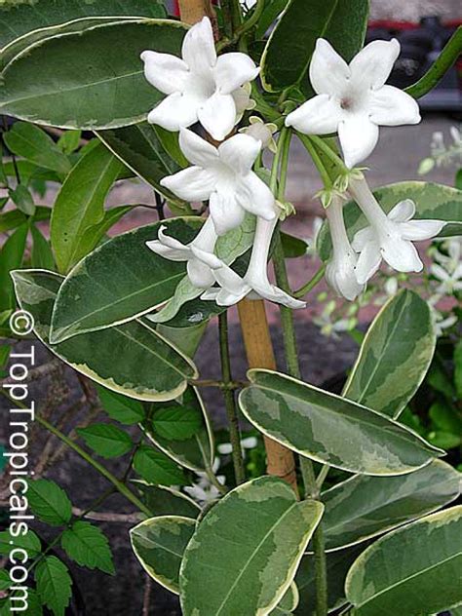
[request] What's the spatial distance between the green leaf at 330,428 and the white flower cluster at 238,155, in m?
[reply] 0.165 metres
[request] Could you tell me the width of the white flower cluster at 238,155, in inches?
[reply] 4.8 inches
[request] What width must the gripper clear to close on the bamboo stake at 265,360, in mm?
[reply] 12 millimetres
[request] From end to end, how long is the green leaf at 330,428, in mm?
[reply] 86 millimetres
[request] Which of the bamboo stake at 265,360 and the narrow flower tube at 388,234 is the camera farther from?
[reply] the bamboo stake
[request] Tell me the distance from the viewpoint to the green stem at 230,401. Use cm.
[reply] 67.6 centimetres
